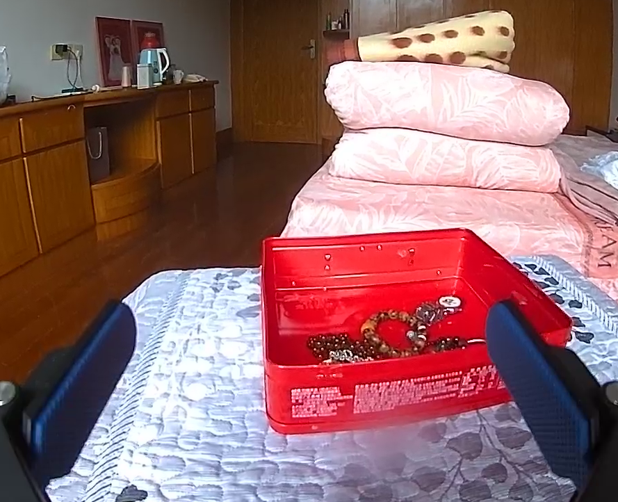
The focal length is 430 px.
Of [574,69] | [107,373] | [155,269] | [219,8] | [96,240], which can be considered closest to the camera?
[107,373]

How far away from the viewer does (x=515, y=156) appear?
0.995 meters

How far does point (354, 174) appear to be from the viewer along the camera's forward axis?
109.6 centimetres

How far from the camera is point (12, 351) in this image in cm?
107.1

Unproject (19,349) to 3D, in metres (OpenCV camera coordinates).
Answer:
(-0.888, 0.341, 1.087)

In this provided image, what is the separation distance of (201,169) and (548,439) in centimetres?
293.9

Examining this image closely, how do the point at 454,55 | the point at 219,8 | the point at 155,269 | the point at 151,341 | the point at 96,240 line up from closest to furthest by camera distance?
the point at 151,341 → the point at 454,55 → the point at 155,269 → the point at 96,240 → the point at 219,8

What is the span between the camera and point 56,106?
1.445 meters

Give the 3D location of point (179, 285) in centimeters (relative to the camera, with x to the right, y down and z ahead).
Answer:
(-15.6, 4.4, 50.0)

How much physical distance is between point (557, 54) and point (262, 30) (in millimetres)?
2739

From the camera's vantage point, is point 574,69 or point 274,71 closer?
point 574,69

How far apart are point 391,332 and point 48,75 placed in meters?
2.258

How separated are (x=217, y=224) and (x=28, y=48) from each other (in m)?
1.373

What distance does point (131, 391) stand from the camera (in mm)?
325

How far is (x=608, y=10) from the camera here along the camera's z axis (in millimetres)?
2498

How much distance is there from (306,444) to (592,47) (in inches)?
149.25

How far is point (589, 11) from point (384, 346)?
12.211 ft

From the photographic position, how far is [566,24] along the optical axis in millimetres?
2669

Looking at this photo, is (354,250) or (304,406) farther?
(354,250)

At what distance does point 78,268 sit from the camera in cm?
159.6

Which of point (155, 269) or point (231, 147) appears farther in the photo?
point (231, 147)

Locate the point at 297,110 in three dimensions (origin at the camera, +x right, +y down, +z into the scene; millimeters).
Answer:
(-115, -1340, 3935)

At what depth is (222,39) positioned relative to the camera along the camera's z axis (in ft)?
12.212
